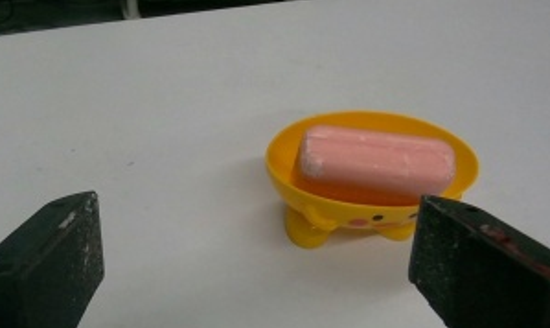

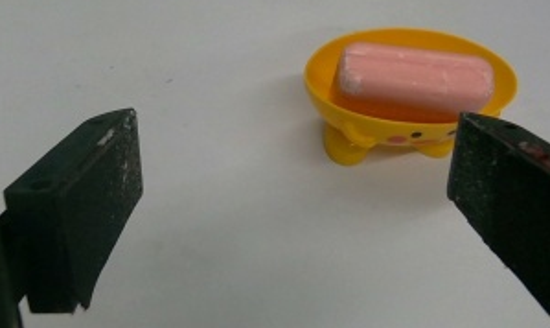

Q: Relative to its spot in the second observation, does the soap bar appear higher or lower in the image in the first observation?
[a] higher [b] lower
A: [b]
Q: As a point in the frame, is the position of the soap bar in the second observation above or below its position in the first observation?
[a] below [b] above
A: [b]
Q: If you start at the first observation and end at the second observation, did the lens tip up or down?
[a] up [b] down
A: [b]
